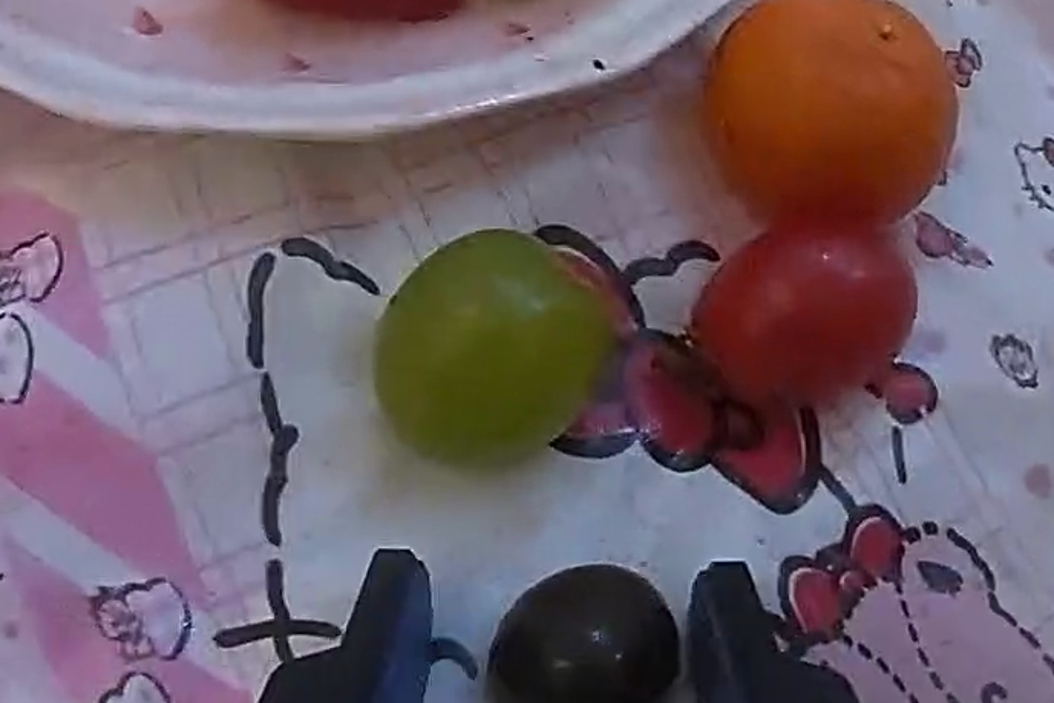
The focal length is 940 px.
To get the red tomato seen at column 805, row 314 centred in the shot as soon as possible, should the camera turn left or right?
right
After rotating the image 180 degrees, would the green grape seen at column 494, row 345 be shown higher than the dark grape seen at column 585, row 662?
no
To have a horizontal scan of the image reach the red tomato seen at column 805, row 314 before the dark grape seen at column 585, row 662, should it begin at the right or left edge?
right
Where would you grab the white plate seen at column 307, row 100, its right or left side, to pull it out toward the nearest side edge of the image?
left
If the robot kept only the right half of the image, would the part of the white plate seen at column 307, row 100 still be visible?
no
